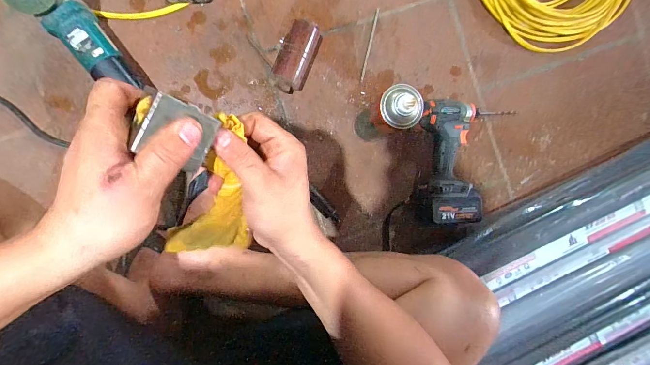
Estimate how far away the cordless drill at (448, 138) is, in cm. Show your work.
Edge pixels: (455, 100), (455, 223)
Physical size ~ 24.0 cm
Size in the image = 223 - 100 = 123 px
Focal length ~ 320 px
Distance = focal length * physical size / size in the image = 320 * 24.0 / 123 = 62.4 cm
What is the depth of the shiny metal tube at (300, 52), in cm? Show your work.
Edge pixels: (311, 21), (282, 91)
Physical size ~ 14.1 cm
Size in the image = sqrt((311 - 282)**2 + (91 - 21)**2) = 76 px
Distance = focal length * physical size / size in the image = 320 * 14.1 / 76 = 59.4 cm
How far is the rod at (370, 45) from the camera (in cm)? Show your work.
Edge pixels: (378, 8), (360, 82)
Physical size ~ 15.4 cm
Size in the image = sqrt((378 - 360)**2 + (82 - 8)**2) = 76 px
Distance = focal length * physical size / size in the image = 320 * 15.4 / 76 = 64.8 cm
